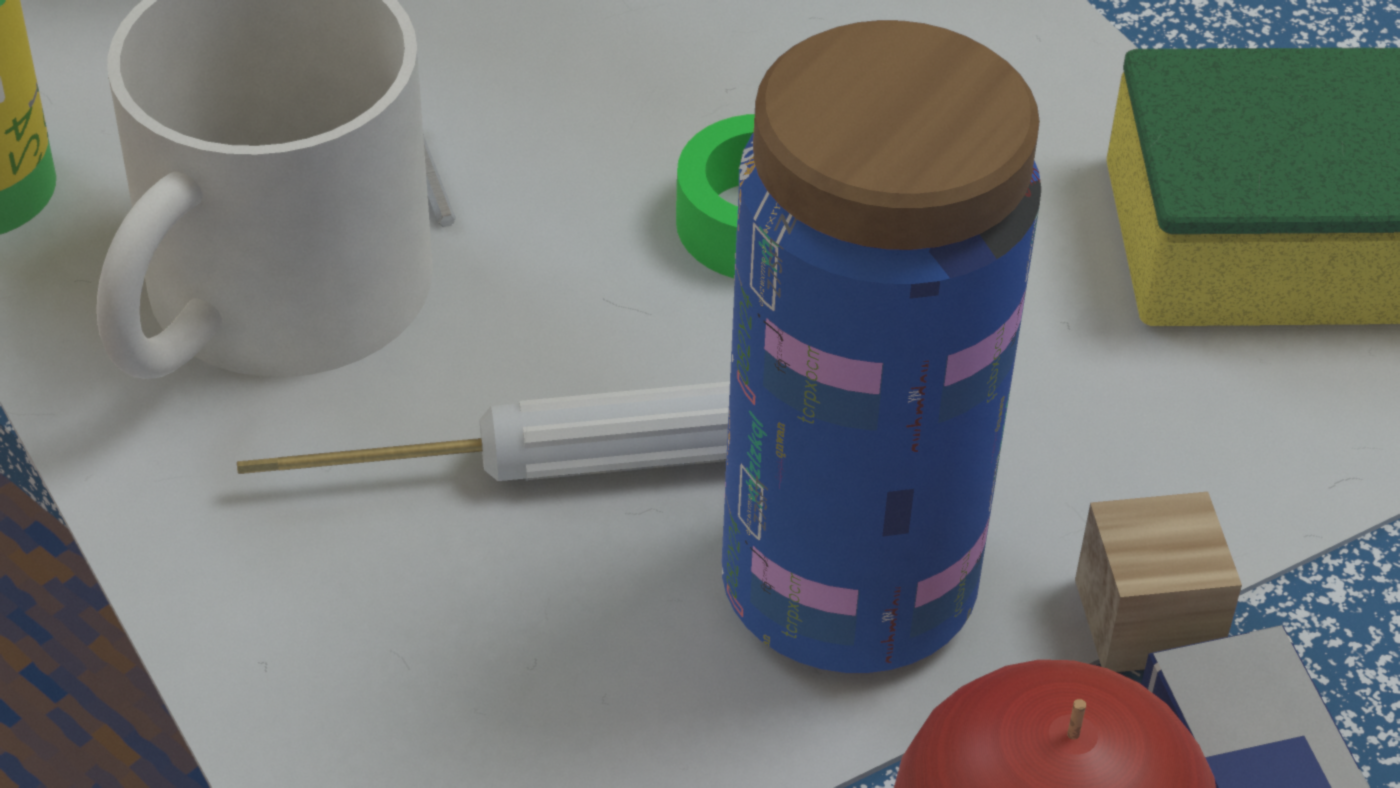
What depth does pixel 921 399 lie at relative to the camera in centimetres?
54.4

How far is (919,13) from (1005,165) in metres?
0.28

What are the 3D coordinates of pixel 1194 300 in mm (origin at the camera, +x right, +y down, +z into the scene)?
(130, -24, 690)

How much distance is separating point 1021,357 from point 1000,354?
5.55 inches

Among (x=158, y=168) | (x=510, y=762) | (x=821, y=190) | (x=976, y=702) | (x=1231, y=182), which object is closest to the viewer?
(x=821, y=190)

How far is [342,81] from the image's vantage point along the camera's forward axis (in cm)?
69.7

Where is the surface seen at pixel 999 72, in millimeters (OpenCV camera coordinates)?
(61, -65, 532)

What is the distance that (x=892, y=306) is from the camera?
1.716ft

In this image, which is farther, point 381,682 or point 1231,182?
point 1231,182

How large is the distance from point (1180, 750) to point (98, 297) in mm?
272

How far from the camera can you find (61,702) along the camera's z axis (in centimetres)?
148.2

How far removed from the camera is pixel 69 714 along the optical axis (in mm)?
1477

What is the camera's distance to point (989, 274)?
526mm

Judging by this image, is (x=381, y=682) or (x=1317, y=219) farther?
(x=1317, y=219)

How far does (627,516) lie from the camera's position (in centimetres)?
64.9

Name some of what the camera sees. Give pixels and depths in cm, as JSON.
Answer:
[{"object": "jar", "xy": [874, 339], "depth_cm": 53.0}, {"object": "mug", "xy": [266, 216], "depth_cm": 63.8}]

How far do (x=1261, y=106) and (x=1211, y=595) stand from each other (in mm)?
159

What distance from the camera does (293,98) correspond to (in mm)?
705
